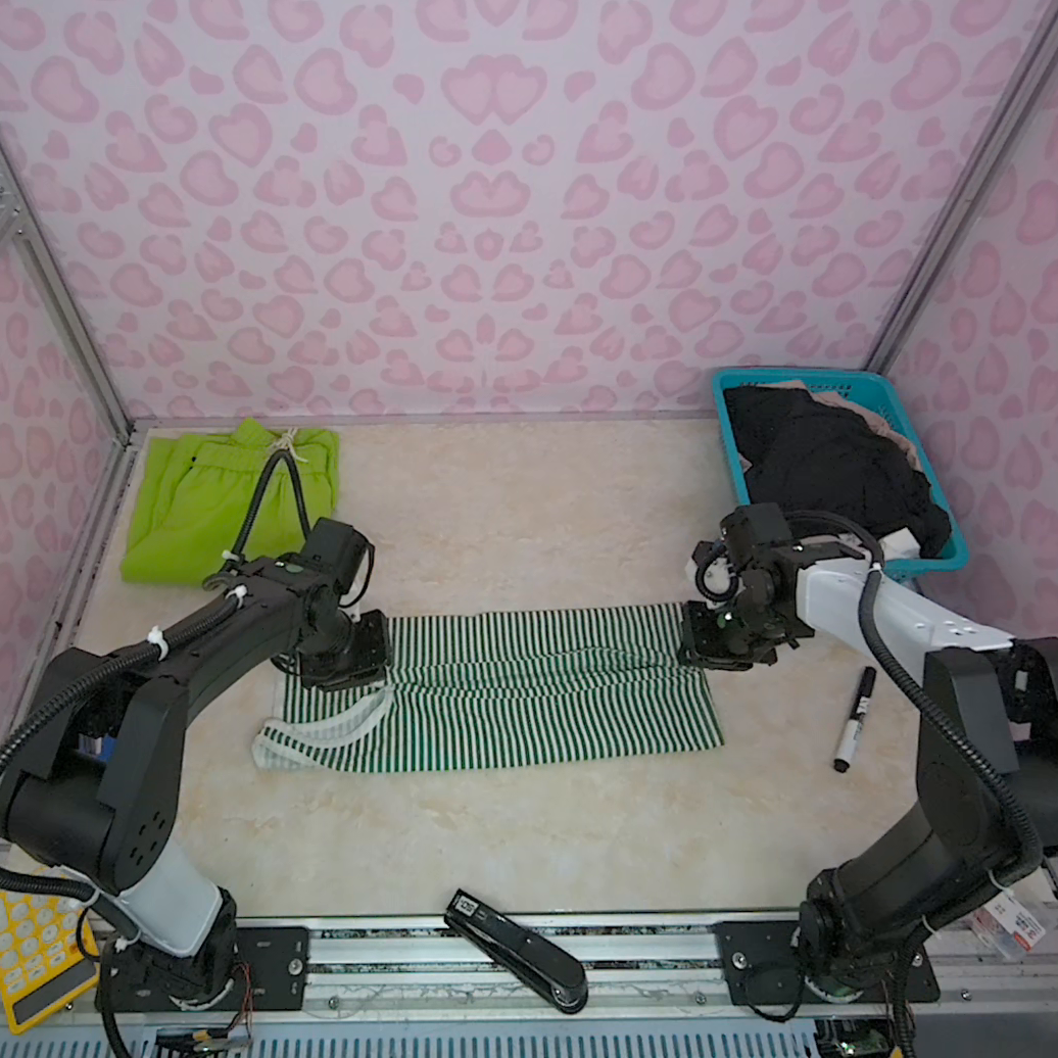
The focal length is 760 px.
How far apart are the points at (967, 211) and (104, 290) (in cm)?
114.8
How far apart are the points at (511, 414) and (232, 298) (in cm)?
47.0
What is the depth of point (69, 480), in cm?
113.9
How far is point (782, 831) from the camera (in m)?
0.834
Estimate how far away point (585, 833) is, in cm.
83.4
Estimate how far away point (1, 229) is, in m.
0.896
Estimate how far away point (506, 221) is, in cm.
101.0
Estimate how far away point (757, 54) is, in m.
0.863
